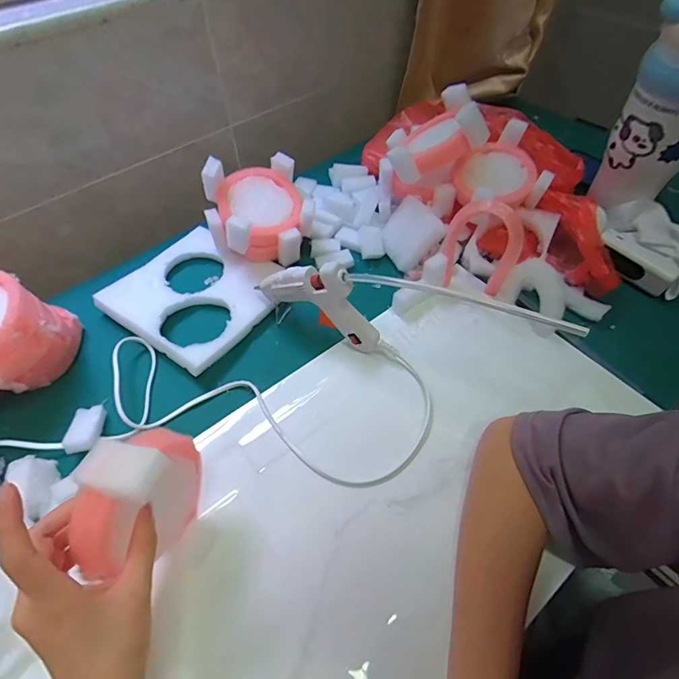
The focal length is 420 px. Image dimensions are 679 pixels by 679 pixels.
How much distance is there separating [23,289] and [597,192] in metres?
0.701

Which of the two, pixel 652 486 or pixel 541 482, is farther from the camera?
pixel 541 482

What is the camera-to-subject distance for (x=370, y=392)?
446mm

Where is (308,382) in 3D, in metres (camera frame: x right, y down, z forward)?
(-0.033, 0.046, 0.449)

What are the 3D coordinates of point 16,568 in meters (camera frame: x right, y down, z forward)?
(-0.162, 0.115, 0.211)

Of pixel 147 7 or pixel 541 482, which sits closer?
pixel 541 482

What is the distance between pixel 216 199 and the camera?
519 millimetres

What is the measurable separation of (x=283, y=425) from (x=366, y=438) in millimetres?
83

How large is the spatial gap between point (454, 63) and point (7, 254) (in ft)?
2.846

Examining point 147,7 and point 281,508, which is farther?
point 147,7

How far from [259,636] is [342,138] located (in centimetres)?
84.0

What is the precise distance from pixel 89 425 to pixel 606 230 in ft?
2.089

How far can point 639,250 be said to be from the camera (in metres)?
0.527

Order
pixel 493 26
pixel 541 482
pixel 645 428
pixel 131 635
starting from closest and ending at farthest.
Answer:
pixel 131 635, pixel 645 428, pixel 541 482, pixel 493 26

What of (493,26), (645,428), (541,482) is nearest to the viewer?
(645,428)

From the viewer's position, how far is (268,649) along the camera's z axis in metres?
0.316

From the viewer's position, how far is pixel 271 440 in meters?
0.411

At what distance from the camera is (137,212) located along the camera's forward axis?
0.682m

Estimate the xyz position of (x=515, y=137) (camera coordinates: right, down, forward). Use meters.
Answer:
(0.225, -0.258, 0.537)

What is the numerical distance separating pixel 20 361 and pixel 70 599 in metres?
0.272

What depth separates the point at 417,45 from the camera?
0.867 m

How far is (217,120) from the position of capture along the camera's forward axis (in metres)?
0.672

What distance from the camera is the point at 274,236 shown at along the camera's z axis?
1.692 feet
